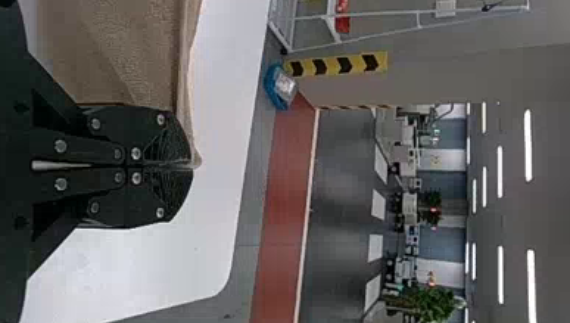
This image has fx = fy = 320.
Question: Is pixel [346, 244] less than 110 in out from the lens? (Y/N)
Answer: N

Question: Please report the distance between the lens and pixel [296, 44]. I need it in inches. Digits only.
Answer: 97.4

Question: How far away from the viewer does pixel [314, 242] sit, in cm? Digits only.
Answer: 344.4

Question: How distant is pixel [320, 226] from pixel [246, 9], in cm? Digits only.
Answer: 323.4

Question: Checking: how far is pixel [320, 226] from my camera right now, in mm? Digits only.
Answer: 3599

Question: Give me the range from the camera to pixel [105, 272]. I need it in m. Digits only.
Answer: 0.330

